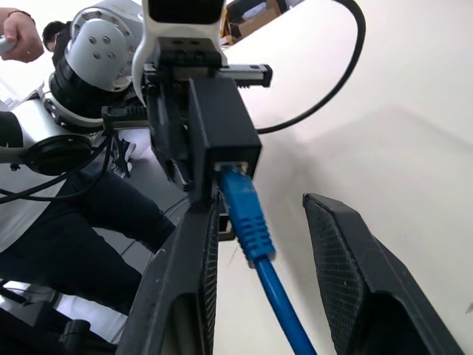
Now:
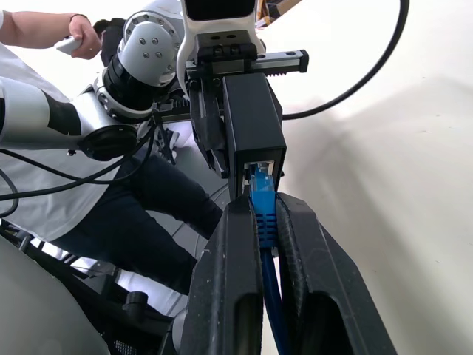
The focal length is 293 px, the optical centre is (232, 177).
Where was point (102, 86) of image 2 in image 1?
[48, 92]
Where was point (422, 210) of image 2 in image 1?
[382, 236]
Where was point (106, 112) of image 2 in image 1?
[53, 121]
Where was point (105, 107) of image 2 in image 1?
[52, 115]
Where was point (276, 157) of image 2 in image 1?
moved
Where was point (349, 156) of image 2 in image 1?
[311, 178]
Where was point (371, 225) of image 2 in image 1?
hidden
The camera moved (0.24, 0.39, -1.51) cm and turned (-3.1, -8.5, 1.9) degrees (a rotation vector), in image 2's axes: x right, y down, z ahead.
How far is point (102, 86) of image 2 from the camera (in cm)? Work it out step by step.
In image 1: (48, 92)
Lens distortion: small
With the camera's turn undone = (48, 92) rotated by (3.1, 8.5, -1.9) degrees = (99, 87)
Parallax in x = 99 - 102 = -3 px, too small to triangulate
Depth ≈ 29.4 cm
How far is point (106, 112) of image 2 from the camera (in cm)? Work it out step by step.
In image 1: (53, 121)
Lens distortion: small
With the camera's turn undone = (53, 121) rotated by (3.1, 8.5, -1.9) degrees = (105, 114)
Parallax in y = 114 - 112 = 2 px, too small to triangulate
Depth ≈ 30.9 cm
